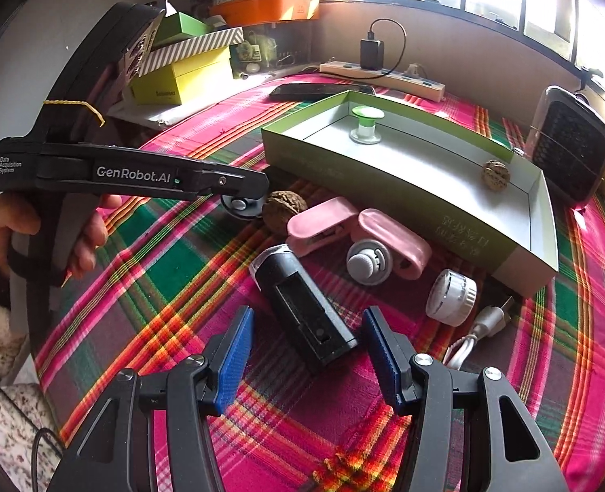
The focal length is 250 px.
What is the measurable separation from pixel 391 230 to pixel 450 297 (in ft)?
0.162

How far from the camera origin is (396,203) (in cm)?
15.1

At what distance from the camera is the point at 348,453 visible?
83 mm

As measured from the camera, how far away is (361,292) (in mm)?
136

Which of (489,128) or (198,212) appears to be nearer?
(198,212)

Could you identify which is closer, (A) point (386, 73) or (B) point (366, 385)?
(B) point (366, 385)

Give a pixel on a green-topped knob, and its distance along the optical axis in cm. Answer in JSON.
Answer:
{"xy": [366, 125], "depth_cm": 22.4}

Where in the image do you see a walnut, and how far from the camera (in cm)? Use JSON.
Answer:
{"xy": [496, 175], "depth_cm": 16.9}

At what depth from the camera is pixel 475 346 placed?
10.7 cm

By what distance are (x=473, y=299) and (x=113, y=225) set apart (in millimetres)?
282

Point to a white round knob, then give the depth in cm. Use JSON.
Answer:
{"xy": [366, 263], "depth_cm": 11.5}

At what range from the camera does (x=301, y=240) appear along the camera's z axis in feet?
0.450

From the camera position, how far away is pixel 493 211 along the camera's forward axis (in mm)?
167

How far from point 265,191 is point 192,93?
0.413 metres

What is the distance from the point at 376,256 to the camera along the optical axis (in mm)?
128

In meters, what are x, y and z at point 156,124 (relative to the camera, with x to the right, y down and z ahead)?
(-0.270, -0.224, 0.362)

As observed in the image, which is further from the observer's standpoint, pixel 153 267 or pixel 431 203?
pixel 153 267

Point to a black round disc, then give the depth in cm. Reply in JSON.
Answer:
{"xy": [240, 206], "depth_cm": 16.5}

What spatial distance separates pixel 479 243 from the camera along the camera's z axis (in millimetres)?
123

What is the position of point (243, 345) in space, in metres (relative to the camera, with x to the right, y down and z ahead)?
(-0.025, 0.042, 0.098)

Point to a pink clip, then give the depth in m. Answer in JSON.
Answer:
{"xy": [360, 231], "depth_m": 0.138}

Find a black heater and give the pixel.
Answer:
(570, 143)

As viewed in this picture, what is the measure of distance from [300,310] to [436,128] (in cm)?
23.7
